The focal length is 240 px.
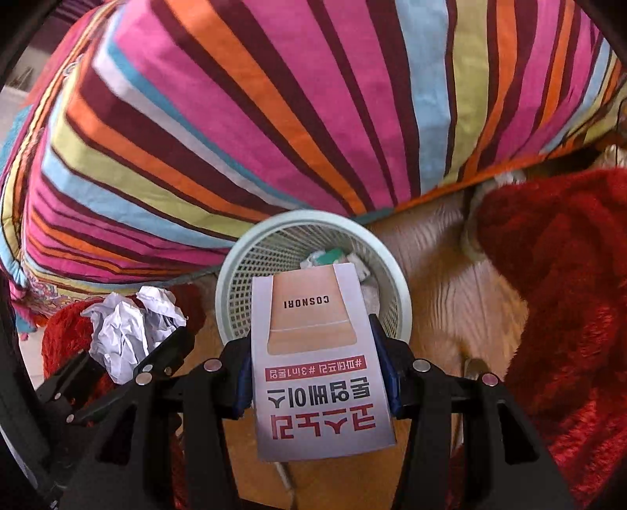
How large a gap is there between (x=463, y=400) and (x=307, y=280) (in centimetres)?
7.7

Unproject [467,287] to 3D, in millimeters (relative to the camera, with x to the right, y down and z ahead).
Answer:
(305, 58, 419)

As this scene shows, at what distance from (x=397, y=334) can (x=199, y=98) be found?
0.28 metres

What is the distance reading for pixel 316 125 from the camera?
0.14 meters

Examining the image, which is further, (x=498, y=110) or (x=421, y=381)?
(x=498, y=110)

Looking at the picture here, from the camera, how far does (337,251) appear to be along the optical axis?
40.8 centimetres

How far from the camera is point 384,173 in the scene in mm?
230

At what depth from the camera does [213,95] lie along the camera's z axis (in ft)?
0.34

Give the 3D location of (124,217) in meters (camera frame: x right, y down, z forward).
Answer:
(-0.182, -0.039, 0.170)

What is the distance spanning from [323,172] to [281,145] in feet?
0.18

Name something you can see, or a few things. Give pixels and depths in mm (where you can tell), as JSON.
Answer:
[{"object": "paper ball", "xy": [125, 326], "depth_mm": 103}, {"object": "flat white cardboard box", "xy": [317, 365], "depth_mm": 78}, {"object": "red rug", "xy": [62, 334]}, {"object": "wastebasket", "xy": [235, 267], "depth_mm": 306}]

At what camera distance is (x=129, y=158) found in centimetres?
11.8

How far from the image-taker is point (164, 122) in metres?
0.11

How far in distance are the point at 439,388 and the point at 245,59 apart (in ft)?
0.53

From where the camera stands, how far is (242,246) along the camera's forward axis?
0.29m

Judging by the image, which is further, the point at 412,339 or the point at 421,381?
the point at 412,339

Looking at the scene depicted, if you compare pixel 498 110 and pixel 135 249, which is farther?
pixel 135 249

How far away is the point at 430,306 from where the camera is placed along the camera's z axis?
44.0 cm
